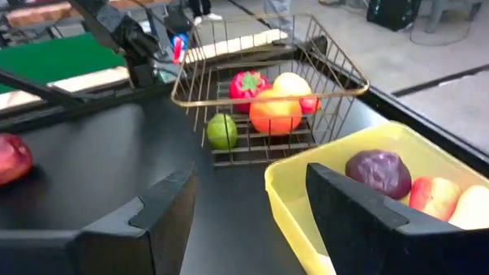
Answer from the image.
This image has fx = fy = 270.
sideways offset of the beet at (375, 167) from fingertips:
right 0.142m
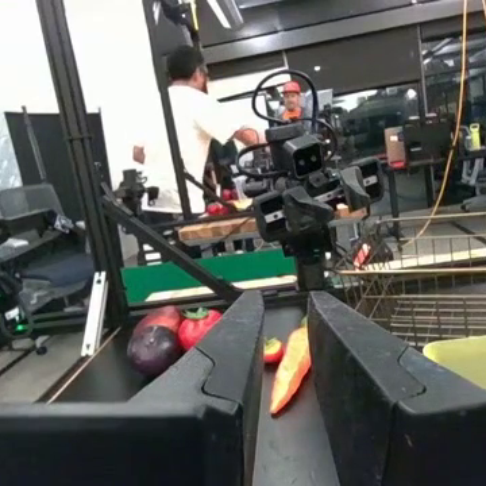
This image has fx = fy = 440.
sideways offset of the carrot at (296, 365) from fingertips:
right 0.039m
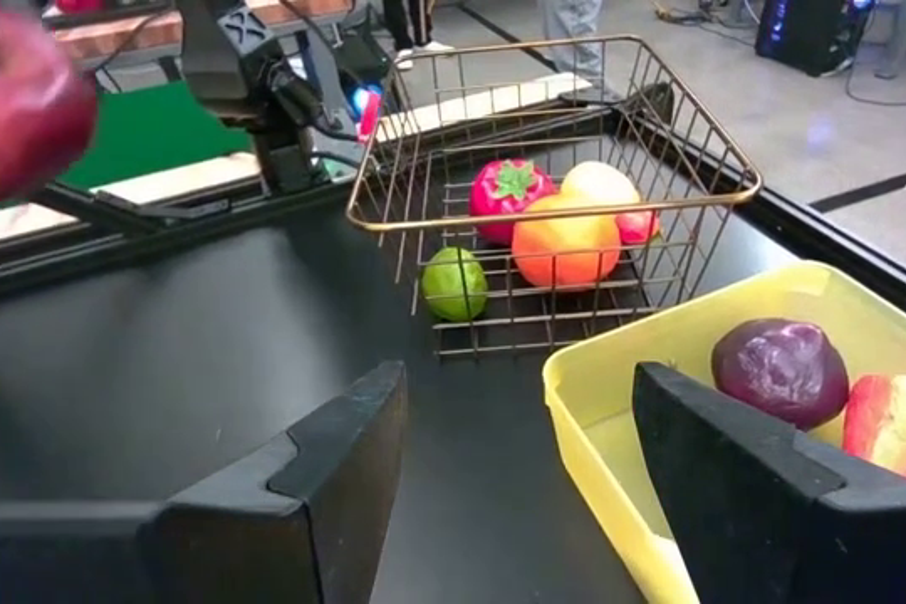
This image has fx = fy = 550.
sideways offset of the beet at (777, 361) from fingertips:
right 0.140m
